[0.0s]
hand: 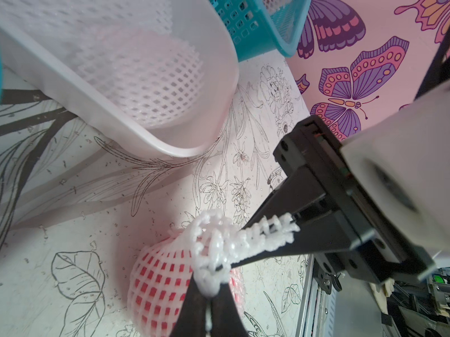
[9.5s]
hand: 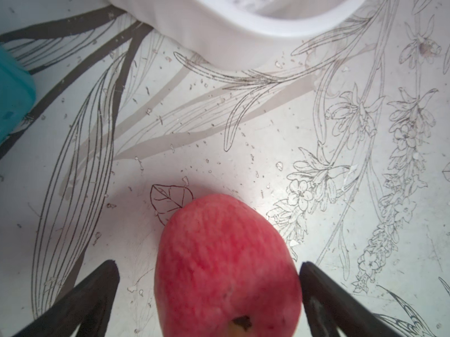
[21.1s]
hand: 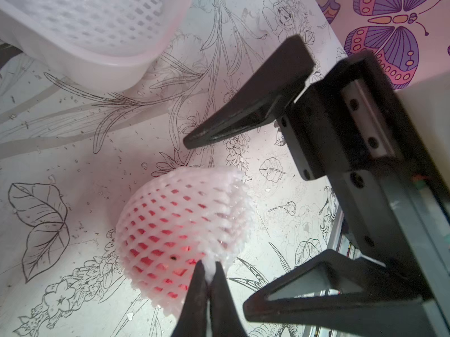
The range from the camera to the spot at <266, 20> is 312 mm.
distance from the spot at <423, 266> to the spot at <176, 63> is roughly 240 mm
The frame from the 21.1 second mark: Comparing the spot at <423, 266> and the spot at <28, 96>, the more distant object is the spot at <28, 96>.
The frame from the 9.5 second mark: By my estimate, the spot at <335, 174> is 156 mm from the camera.
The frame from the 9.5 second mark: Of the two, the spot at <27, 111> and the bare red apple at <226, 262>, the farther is the spot at <27, 111>.
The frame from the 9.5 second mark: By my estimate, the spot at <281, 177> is 147 mm from the camera.
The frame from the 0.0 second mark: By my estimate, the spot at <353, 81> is 513 mm from the camera.
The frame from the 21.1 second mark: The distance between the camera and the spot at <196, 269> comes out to 86 mm.
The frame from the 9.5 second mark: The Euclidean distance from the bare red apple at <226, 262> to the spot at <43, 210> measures 125 mm.
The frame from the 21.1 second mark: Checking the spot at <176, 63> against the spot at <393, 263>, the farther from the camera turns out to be the spot at <176, 63>.
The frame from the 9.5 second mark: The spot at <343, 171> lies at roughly 158 mm from the camera.
